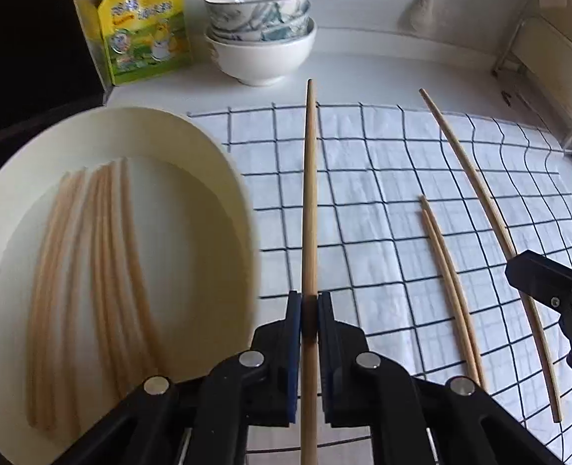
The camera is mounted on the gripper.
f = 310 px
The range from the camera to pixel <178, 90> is 0.353 metres.
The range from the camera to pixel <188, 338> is 0.187 metres.
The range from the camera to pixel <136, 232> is 0.222 metres.
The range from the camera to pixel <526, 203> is 0.276 metres.
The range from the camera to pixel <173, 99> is 0.345 metres.
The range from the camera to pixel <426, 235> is 0.254 metres.
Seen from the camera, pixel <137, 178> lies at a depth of 0.246 metres.
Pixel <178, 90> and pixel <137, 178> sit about 0.174 metres from each other.
